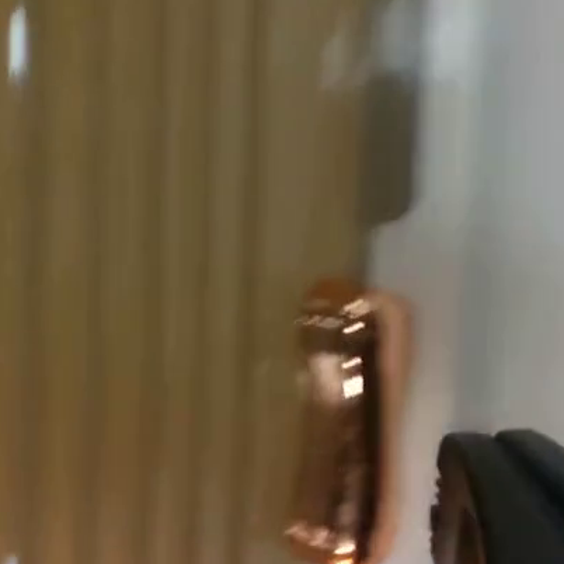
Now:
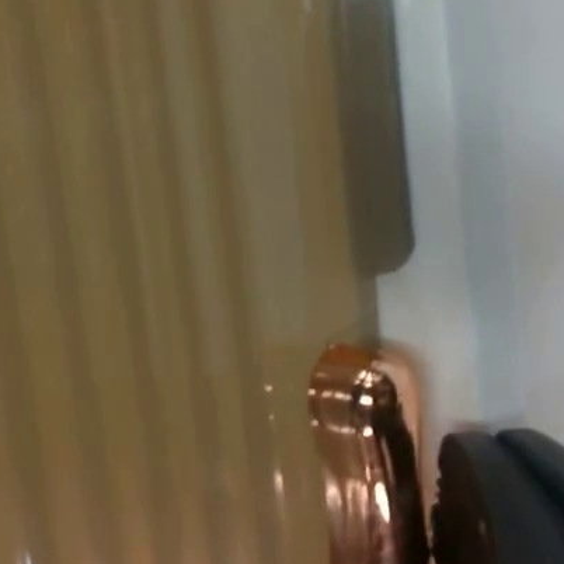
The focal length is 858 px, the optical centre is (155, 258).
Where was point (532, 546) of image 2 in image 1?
on the gripper
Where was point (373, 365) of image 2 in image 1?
[360, 302]
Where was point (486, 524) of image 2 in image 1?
on the gripper
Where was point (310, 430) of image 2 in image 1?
[293, 356]
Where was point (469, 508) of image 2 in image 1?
on the gripper
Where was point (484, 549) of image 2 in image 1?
on the gripper
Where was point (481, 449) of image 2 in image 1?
on the gripper
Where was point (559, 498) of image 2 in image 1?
on the gripper
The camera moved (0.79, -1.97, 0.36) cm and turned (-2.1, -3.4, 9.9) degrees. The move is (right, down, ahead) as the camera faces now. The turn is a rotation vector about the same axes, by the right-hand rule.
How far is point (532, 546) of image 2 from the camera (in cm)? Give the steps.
Match in image 1: it moves with the camera, so can't triangulate
Depth by eye ≈ 8.7 cm
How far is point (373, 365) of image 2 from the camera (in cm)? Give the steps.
Match in image 1: (360, 302)
Lens distortion: small
With the camera's turn undone = (360, 302) rotated by (2.1, 3.4, -9.9) degrees = (416, 230)
Shift in y = 230 - 365 = -135 px
Pixels from centre = 230 - 258 = -28 px
Depth = (focal length · move down - pixels from centre · move ahead) / shift = (858 · (-1.97) - (-28) · 0.36) / (-135) = (-1690.26 - (-10.08)) / (-135) = -1680.18 / (-135) = 12.4 cm
